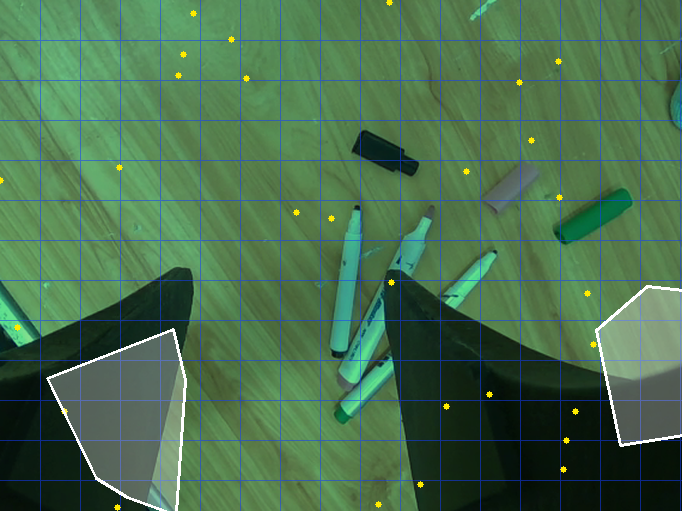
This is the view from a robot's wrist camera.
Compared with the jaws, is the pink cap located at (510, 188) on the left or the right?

From what I can see, right.

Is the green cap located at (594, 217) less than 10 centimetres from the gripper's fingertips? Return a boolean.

False

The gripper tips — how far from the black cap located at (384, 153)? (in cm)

My estimate: 11.2 centimetres.

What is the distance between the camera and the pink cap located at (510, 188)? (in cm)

It's roughly 24.6 centimetres from the lens.

